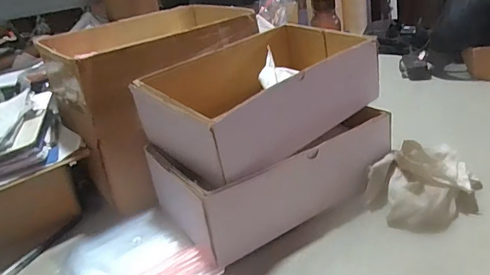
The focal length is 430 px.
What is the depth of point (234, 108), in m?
0.582
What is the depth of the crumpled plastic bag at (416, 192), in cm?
57.9
